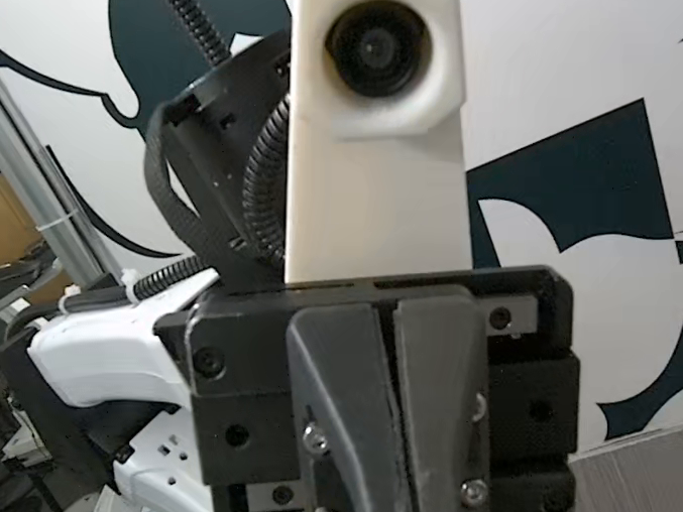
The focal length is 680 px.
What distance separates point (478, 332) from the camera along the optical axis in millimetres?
149

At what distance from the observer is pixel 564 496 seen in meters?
0.17

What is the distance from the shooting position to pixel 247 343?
0.532ft

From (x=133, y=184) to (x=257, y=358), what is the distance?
569mm

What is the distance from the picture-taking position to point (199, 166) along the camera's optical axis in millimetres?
239

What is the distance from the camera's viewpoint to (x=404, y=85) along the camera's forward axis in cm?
14.9

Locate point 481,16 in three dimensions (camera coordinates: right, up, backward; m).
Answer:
(0.120, 0.187, -0.589)

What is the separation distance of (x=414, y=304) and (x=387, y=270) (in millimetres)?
27

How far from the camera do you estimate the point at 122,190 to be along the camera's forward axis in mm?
699

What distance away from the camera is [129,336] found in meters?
0.39

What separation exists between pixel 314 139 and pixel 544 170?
51.4cm

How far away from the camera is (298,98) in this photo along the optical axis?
0.15m

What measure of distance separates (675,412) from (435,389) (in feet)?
2.27

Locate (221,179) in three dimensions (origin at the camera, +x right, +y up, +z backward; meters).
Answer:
(-0.040, 0.023, -0.237)

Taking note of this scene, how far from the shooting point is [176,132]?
0.771 feet

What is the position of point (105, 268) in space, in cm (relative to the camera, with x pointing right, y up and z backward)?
(-24.7, -1.7, -73.6)

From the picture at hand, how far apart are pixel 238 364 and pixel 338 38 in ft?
0.24

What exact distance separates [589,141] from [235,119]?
471 mm
